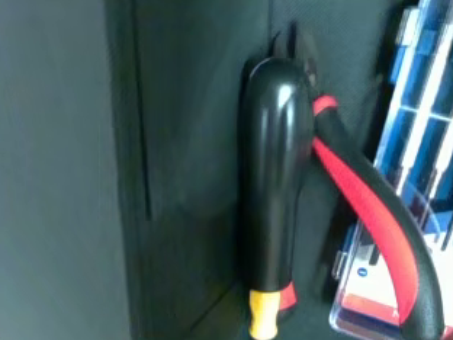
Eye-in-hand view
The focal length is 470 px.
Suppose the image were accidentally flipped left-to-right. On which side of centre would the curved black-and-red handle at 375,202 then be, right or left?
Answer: left
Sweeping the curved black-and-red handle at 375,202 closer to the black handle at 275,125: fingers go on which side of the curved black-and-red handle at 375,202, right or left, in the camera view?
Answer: right
